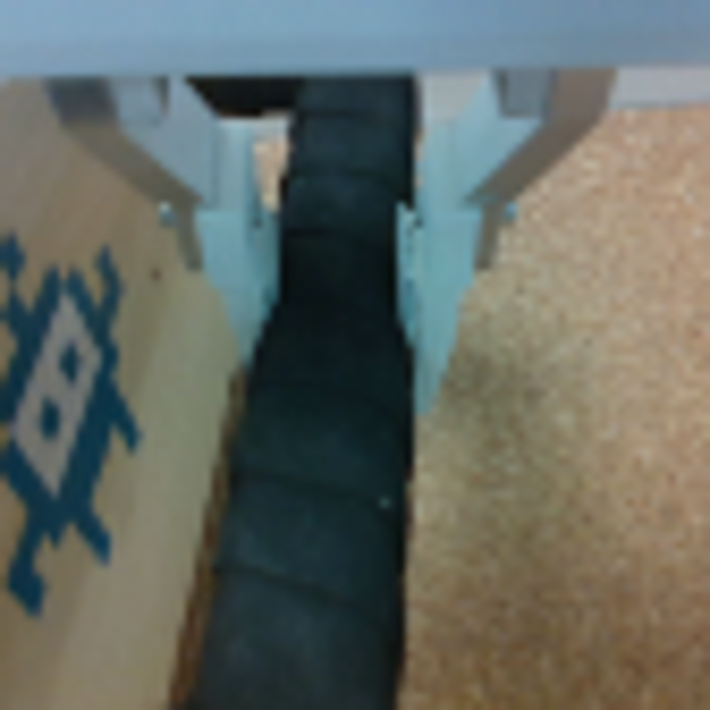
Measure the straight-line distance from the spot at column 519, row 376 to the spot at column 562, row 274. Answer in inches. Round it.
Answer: 2 inches
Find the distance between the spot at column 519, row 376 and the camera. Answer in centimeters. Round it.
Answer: 34 centimeters
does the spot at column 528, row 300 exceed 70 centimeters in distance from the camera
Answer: no
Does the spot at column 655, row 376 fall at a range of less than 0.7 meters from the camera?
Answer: yes
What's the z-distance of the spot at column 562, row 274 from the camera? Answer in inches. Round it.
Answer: 14 inches
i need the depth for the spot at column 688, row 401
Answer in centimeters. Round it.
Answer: 32 centimeters
